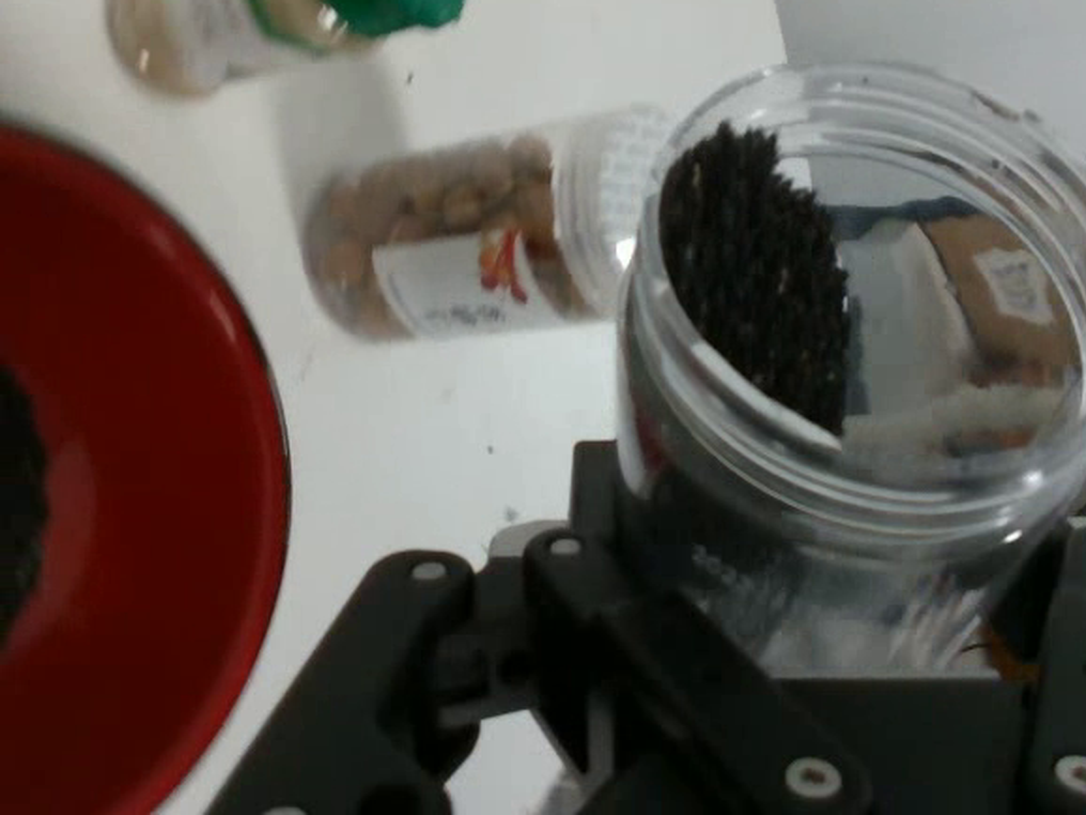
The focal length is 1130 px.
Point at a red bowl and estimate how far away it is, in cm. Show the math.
Pixel: (126, 337)
Edge pixels: (49, 469), (286, 469)
Apparent span = 286 - 49 = 237 px
Actual span: about 5.8 cm
Depth = focal length * actual span / apparent span = 1130 * 5.8 / 237 = 27.7 cm
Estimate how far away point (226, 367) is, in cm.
28.1
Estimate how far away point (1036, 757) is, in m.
0.10
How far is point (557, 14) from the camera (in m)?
0.52
